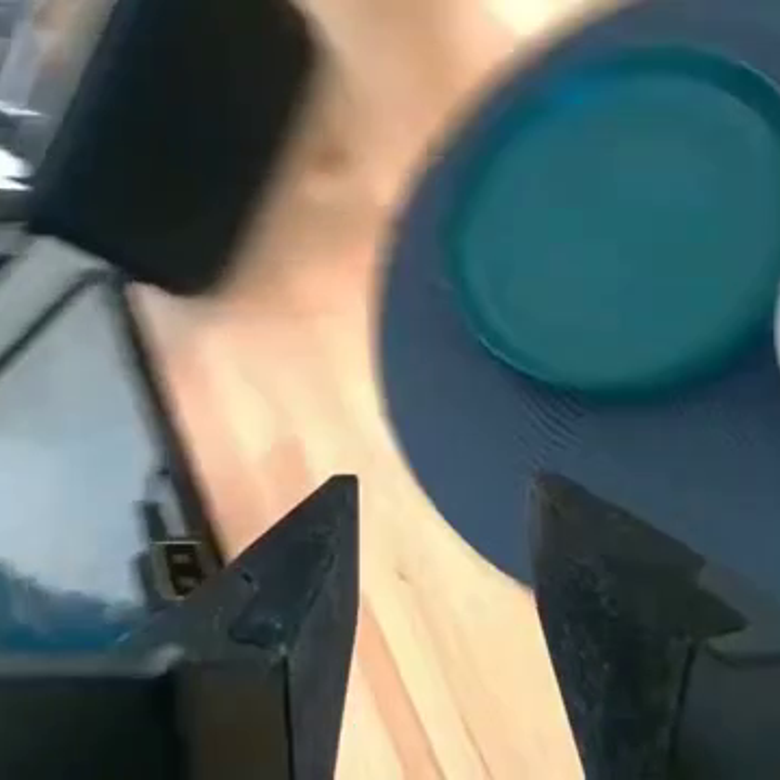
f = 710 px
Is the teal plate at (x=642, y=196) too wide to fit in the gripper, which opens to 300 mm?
no

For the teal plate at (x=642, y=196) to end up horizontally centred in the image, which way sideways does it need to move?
left

